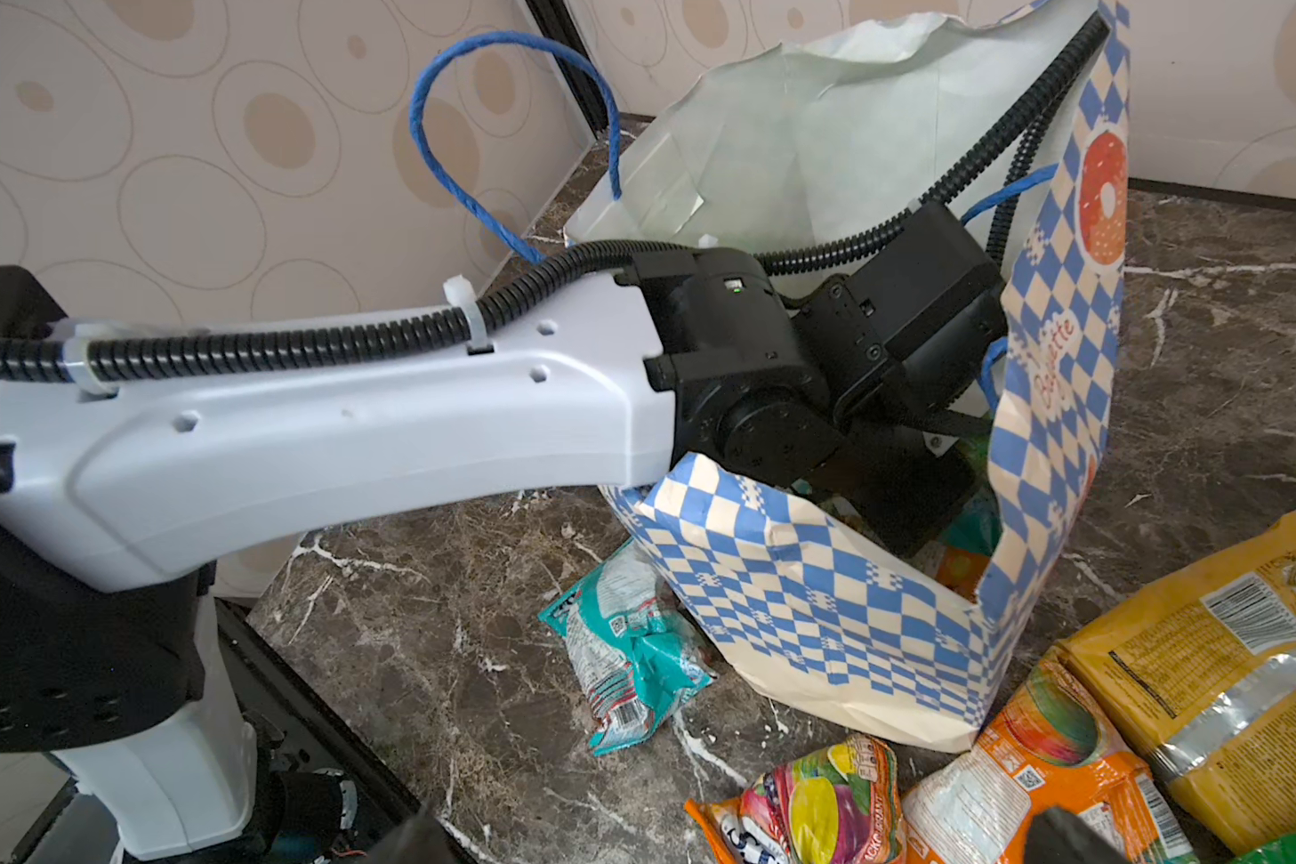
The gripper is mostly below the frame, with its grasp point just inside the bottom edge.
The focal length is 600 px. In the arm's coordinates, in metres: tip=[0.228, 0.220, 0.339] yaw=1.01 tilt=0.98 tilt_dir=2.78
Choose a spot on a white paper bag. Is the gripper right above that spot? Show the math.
White paper bag: at (818, 604)
Spot straight below the gripper: (886, 846)
Error right in the image ≈ -0.003 m
Error up in the image ≈ 0.077 m
Image right, in the arm's axes = (cos(yaw), sin(yaw)) = (cos(1.01), sin(1.01)) = (0.532, 0.847)
Image up, in the arm's axes = (-sin(yaw), cos(yaw)) = (-0.847, 0.532)
Move = error right × image right + error up × image up = -0.003 × (0.532, 0.847) + 0.077 × (-0.847, 0.532) = (-0.067, 0.038) m
Target = tip + move = (0.228, 0.220) + (-0.067, 0.038) = (0.161, 0.258) m
Distance to move = √((-0.067)² + 0.038²) = 0.077 m
Lined up (within 0.02 m)? 0.077 ≥ 0.02, so no
